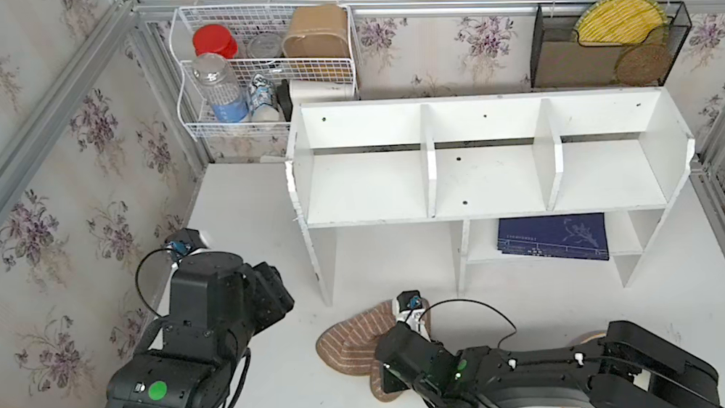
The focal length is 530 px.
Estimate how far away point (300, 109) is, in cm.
79.6
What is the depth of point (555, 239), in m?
0.905
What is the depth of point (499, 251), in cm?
91.1
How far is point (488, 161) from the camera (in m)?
0.886
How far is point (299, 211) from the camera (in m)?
0.768
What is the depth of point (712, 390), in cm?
51.4
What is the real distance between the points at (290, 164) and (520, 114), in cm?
36.1
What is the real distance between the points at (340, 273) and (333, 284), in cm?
3.4
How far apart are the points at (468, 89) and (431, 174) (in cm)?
45.3
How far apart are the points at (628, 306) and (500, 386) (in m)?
0.483
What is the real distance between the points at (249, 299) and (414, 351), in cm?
21.4
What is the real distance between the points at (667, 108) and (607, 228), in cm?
23.5
